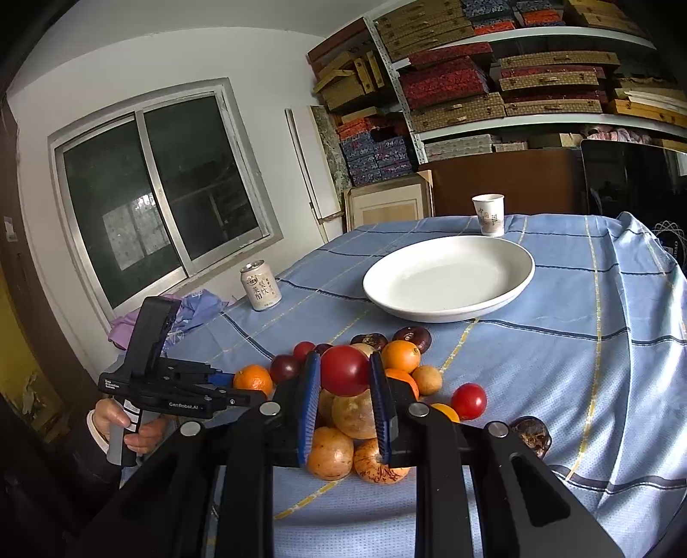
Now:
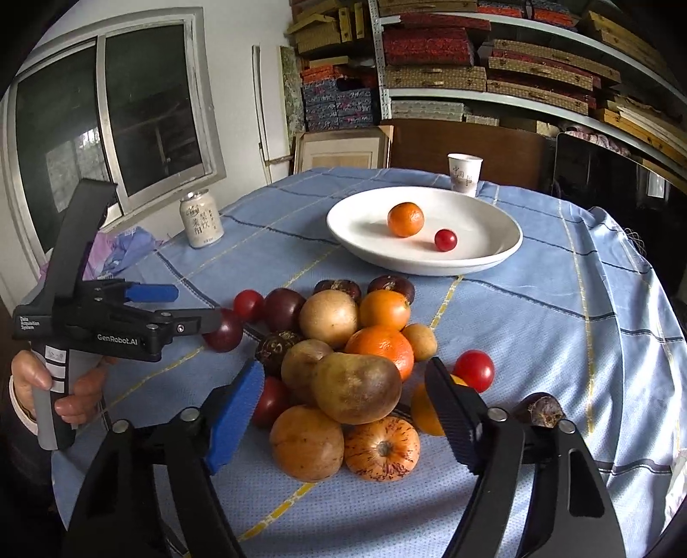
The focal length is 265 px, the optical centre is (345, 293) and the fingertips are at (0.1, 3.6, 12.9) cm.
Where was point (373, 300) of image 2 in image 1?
[389, 350]
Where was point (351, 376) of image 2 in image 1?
[351, 403]
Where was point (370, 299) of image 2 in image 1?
[387, 350]
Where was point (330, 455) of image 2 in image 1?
[340, 458]
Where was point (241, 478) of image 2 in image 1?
[283, 479]
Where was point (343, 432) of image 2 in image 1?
[354, 445]
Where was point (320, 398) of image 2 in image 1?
[335, 420]
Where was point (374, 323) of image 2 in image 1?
[388, 368]
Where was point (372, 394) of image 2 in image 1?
[365, 415]
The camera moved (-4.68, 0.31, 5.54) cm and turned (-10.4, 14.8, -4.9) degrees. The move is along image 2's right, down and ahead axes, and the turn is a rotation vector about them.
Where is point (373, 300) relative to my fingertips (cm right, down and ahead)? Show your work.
Same point in image 1: (389, 350)
Lens distortion: small
Without the rotation = (389, 350) rotated by (10.4, -14.8, 4.9) degrees = (317, 301)
Shift in x = 317 - 373 = -56 px
Pixels from centre = 317 - 345 = -28 px
Depth = (focal length * move right - pixels from centre * move ahead) / shift = (265 * (-4.68) - (-28) * 5.54) / (-56) = (-1240.2 - (-155.12)) / (-56) = -1085.08 / (-56) = 19.4 cm
Right of the camera = (x - centre x) * depth / focal length = (373 - 345) * 19.4 / 265 = 2.0 cm
Down from the camera = (y - centre y) * depth / focal length = (300 - 293) * 19.4 / 265 = 0.5 cm
From the fingertips = (right, down, depth) - fingertips = (2.0, 0.5, 19.4) - (0.1, 3.6, 12.9) = (1.9, -3.1, 6.5) cm
Would the fingertips close on that exact spot? no
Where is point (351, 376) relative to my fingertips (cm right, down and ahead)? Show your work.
Same point in image 1: (351, 403)
Lens distortion: small
Without the rotation = (351, 403) rotated by (10.4, -14.8, 4.9) degrees = (276, 350)
Shift in x = 276 - 351 = -75 px
Pixels from centre = 276 - 345 = -69 px
Depth = (focal length * move right - pixels from centre * move ahead) / shift = (265 * (-4.68) - (-69) * 5.54) / (-75) = (-1240.2 - (-382.26)) / (-75) = -857.94 / (-75) = 11.4 cm
Right of the camera = (x - centre x) * depth / focal length = (351 - 345) * 11.4 / 265 = 0.3 cm
Down from the camera = (y - centre y) * depth / focal length = (376 - 293) * 11.4 / 265 = 3.6 cm
From the fingertips = (right, down, depth) - fingertips = (0.3, 3.6, 11.4) - (0.1, 3.6, 12.9) = (0.2, 0.0, -1.5) cm
Would the fingertips close on that exact spot? yes
